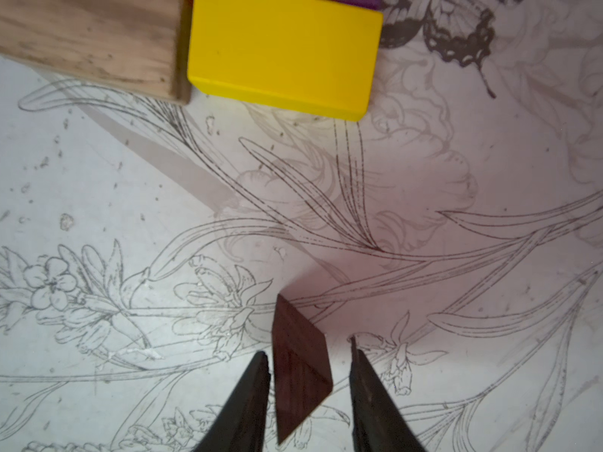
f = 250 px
Is the point at (x=285, y=87) farther from the camera than the point at (x=69, y=295), or is it the other way around? Answer: The point at (x=69, y=295).
Give me the direct distance from the point at (x=69, y=295) to the point at (x=45, y=86). Answer: 7.8 cm.
How far away does the point at (x=208, y=23) sit from the point where this was shot? Answer: 8.1 cm.
How far away from the viewer does the point at (x=248, y=71) sit? Answer: 8.3 cm.
the depth at the point at (x=45, y=86)? Answer: 9.8 cm.
What's the camera depth reading for the point at (x=515, y=133)? Answer: 10.3 cm.
What's the z-distance of the point at (x=418, y=212) from the camera? Answer: 10.8 cm.
